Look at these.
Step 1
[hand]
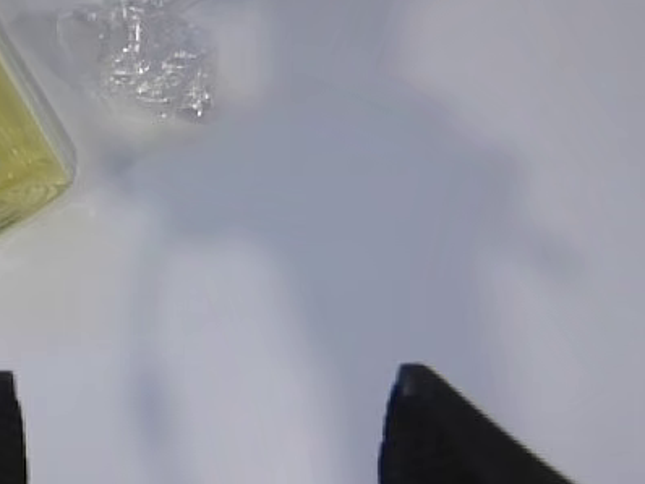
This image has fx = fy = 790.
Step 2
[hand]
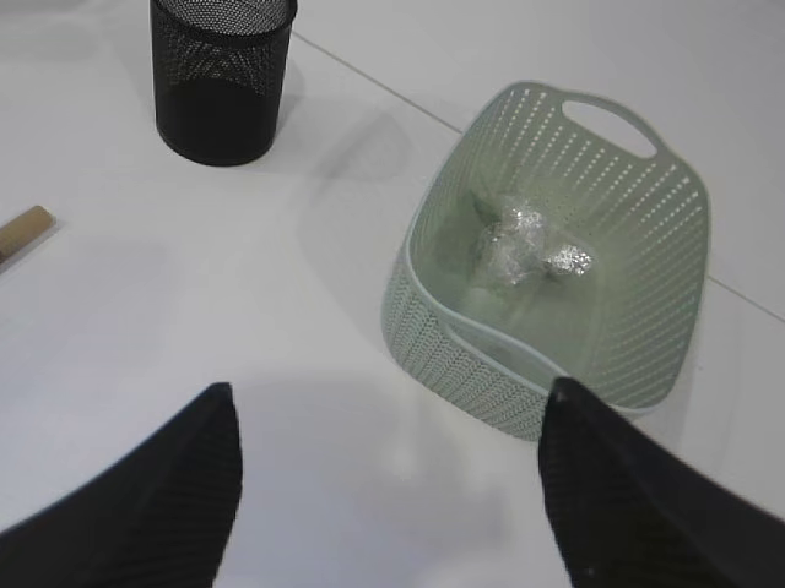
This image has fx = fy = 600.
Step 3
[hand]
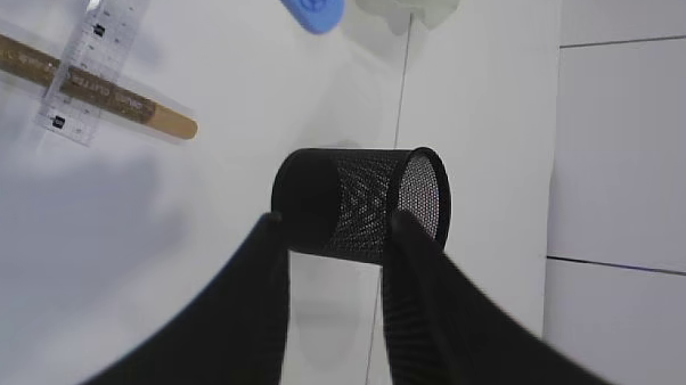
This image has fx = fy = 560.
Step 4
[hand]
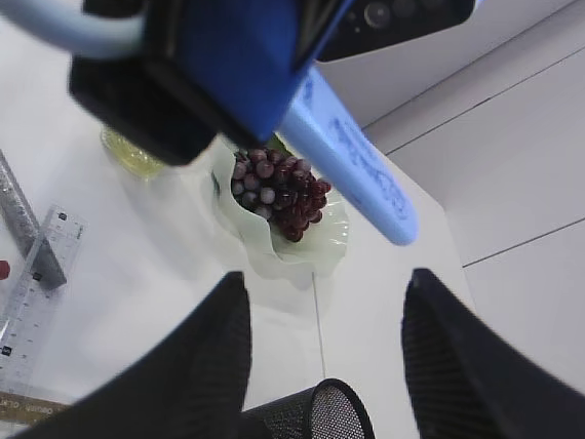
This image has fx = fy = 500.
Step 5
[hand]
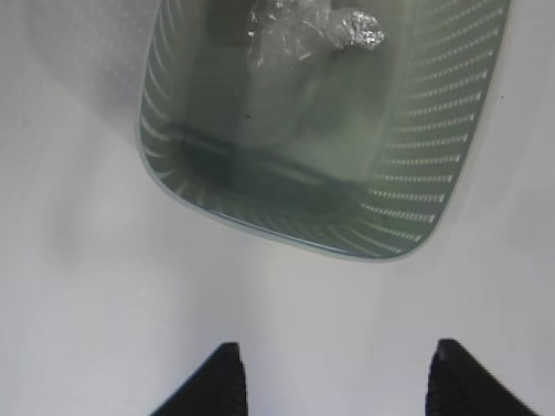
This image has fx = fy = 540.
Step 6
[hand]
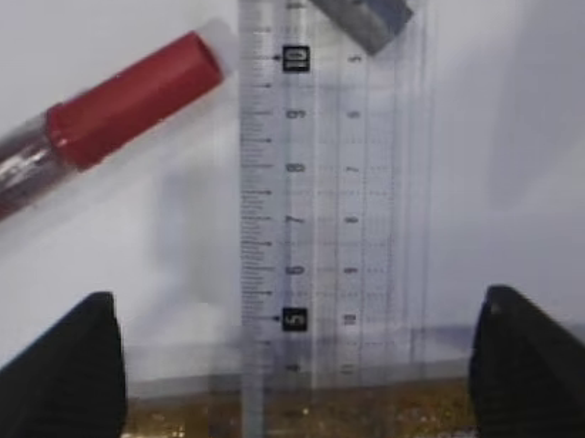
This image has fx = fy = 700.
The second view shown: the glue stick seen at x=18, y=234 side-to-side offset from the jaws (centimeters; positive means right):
-19.5
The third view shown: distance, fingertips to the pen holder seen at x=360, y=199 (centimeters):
24.3
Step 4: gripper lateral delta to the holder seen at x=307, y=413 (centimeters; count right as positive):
-1.1
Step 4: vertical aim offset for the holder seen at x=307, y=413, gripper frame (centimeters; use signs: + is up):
-21.6
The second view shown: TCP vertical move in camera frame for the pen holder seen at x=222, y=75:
up
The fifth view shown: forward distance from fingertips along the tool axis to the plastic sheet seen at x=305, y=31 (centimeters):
22.4
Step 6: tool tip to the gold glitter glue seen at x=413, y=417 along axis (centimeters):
0.8
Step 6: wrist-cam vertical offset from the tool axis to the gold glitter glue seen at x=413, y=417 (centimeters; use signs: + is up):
-3.3
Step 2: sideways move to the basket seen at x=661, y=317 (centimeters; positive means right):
16.1
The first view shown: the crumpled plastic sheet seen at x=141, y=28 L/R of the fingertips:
left
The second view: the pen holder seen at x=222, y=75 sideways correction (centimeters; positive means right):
-8.9
